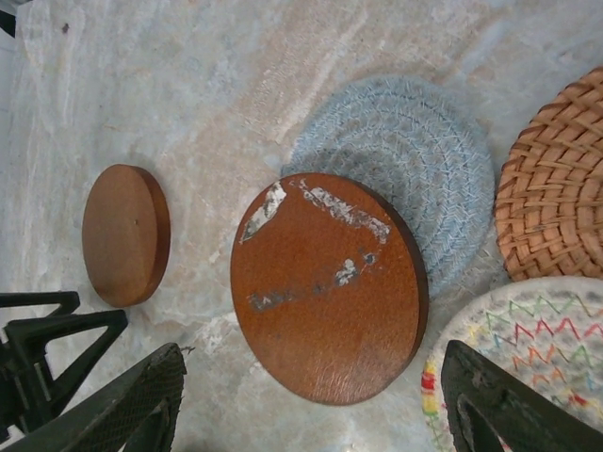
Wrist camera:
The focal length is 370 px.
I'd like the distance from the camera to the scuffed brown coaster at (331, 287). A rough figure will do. ~0.17 m
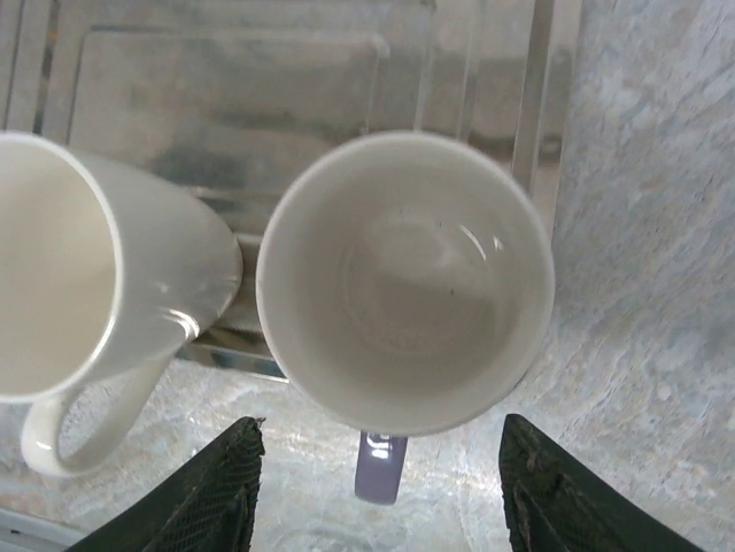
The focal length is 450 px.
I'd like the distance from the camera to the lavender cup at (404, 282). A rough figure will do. ~0.21 m
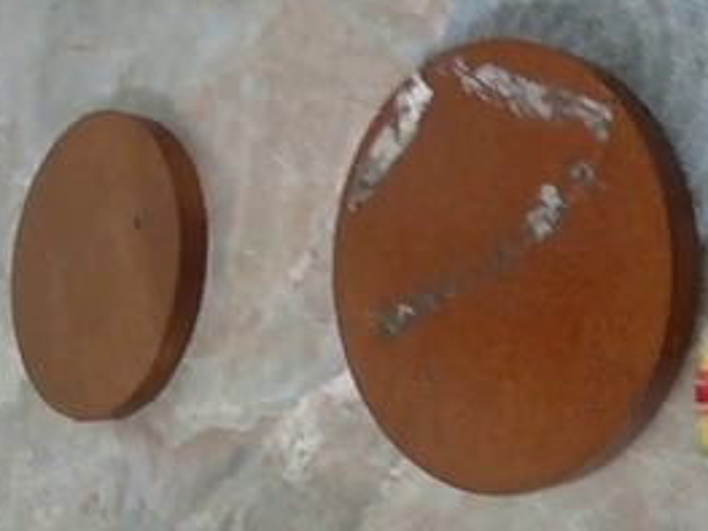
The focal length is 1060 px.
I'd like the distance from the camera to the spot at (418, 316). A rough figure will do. ~0.27 m
